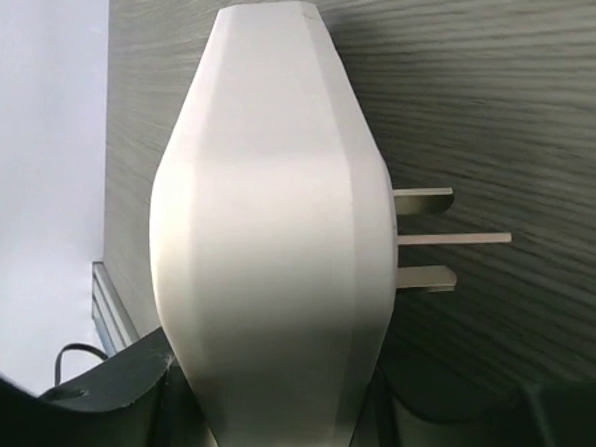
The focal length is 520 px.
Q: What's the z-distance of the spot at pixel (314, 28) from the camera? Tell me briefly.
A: Somewhere near 124 millimeters.
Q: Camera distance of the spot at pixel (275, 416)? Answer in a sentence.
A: The spot at pixel (275, 416) sits about 91 millimeters away.
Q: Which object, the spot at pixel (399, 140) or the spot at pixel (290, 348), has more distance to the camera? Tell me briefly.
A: The spot at pixel (399, 140), by depth.
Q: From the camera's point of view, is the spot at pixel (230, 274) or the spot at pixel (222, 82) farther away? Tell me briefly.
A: The spot at pixel (222, 82), by depth.
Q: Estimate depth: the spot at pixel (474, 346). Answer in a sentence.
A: It's about 117 millimeters away.
